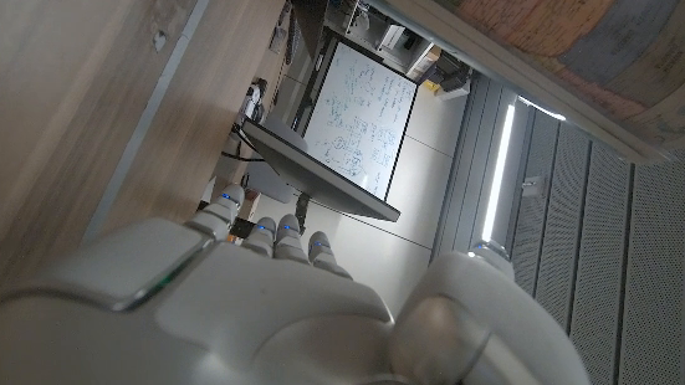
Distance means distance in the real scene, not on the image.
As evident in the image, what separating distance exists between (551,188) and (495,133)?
2.182 ft

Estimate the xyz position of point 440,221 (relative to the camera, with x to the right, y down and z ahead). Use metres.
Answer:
(0.865, 0.238, 2.375)

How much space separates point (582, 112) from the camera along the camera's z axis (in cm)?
22.8

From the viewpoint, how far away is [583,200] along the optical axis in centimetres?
134.2

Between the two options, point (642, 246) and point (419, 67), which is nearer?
point (642, 246)

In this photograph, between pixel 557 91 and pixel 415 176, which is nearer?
pixel 557 91

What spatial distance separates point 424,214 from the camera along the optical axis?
7.890 feet

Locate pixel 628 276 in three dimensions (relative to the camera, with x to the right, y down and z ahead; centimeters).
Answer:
(117.3, 31.9, 107.8)

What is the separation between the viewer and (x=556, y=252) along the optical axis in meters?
1.385

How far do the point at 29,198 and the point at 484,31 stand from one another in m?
0.308

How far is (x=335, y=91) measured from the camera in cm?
206.9

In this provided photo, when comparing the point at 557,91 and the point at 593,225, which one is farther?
the point at 593,225

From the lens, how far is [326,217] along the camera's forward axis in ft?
7.377

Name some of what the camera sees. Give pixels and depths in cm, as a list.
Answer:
- map (558, 25): 18.6 cm

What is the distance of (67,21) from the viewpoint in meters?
0.152

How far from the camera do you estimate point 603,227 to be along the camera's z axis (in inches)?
48.05

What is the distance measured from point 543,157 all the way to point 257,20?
182.9 centimetres

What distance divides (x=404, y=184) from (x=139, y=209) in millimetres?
2229
